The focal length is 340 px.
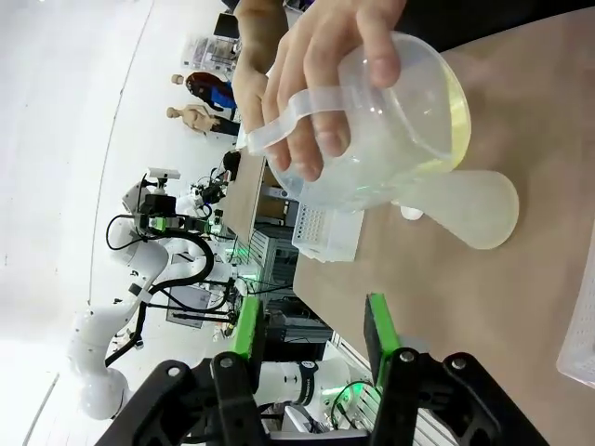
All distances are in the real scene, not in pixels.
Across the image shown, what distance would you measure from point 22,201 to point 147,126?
2.04m

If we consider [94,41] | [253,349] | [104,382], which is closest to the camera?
[253,349]

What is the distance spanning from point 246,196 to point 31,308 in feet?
12.79

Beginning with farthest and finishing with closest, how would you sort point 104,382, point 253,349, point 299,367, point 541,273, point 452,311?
point 299,367
point 104,382
point 452,311
point 541,273
point 253,349

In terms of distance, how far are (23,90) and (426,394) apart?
5.36 m

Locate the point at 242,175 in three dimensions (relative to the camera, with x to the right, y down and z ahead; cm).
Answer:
(-38.4, -35.4, 220.1)

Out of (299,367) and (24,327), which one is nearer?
(299,367)

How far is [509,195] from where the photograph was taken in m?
0.35

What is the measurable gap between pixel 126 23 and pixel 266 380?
5.13m

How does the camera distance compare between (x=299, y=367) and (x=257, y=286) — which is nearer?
(x=299, y=367)

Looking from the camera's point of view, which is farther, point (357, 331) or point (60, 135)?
point (60, 135)

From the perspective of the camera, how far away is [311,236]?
0.88 meters

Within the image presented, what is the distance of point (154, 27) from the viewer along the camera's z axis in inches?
156.69

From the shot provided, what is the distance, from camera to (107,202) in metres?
3.94

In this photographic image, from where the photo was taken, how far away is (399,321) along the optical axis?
542 mm

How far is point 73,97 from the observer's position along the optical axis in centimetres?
360.0

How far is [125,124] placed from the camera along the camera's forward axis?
3.97 meters

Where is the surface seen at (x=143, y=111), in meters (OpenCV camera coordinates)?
(-2.127, -1.597, 4.061)

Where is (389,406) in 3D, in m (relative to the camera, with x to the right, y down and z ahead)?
(0.026, 0.051, 0.085)

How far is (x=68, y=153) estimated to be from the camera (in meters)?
3.65

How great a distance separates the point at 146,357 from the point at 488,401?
434.6 cm

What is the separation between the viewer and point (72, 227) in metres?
3.73

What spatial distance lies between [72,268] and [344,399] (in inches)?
169.15
